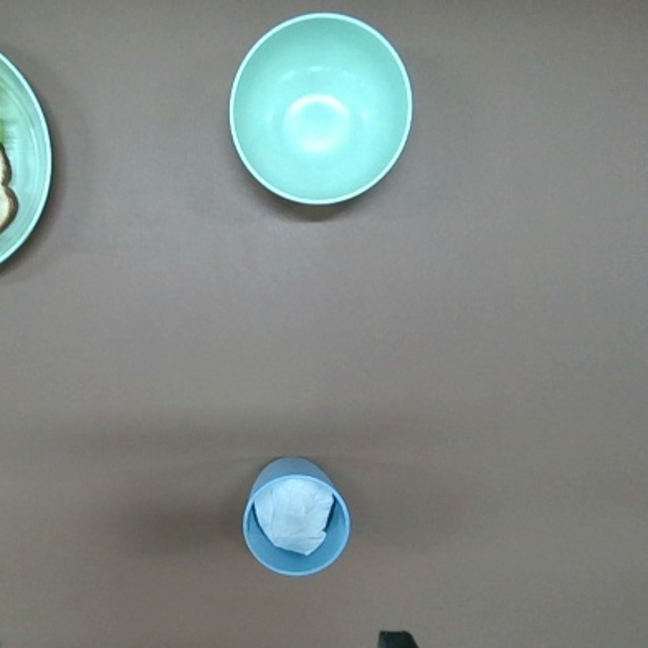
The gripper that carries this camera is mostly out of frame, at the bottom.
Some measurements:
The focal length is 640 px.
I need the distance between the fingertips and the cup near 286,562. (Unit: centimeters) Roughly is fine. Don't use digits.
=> thirty-five centimetres
